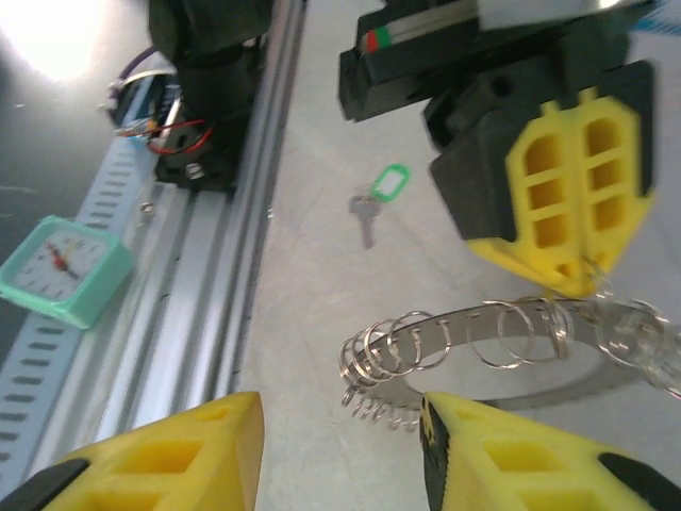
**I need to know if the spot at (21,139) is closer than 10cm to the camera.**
No

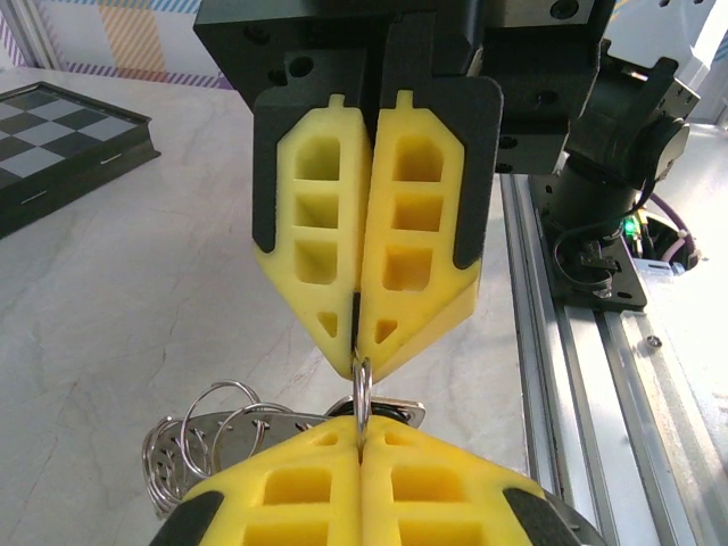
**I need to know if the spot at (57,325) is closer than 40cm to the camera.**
Yes

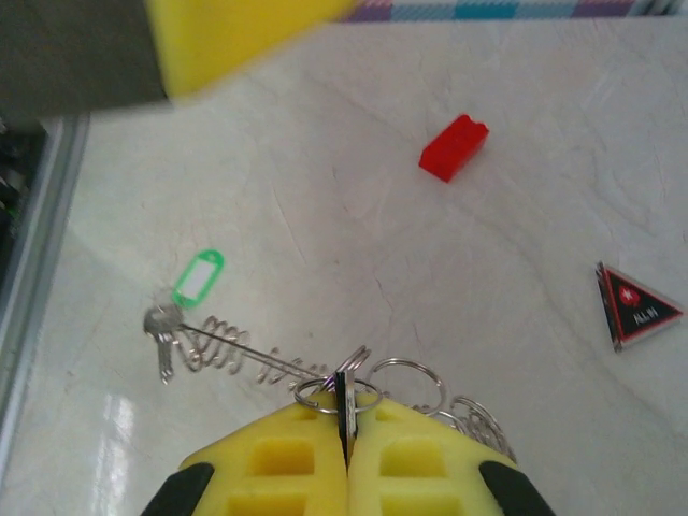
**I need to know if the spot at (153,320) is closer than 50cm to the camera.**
Yes

